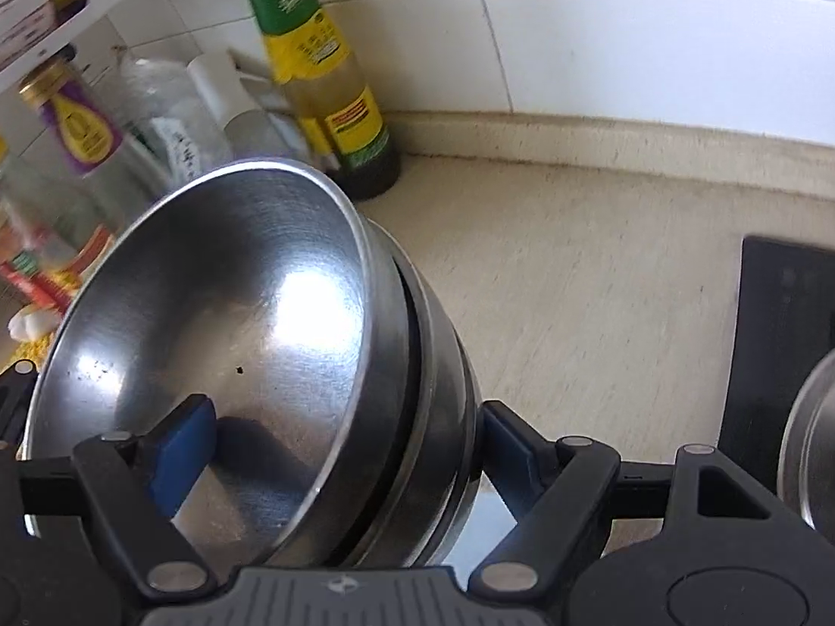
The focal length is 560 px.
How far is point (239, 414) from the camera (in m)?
0.154
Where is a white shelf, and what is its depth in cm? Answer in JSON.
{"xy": [26, 32], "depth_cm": 27.9}
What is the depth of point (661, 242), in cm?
37.3
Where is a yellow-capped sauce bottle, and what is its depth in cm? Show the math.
Pixel: (314, 54)
Edge pixels: (273, 80), (345, 39)
Span in pixels = √((345 - 273)² + (80 - 39)²) = 83 px
Actual span ≈ 6.5 cm
Depth = focal length × actual span / span in pixels = 560 × 6.5 / 83 = 43.9 cm
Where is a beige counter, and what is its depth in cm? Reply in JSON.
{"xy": [589, 267], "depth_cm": 38.7}
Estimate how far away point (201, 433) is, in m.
0.130
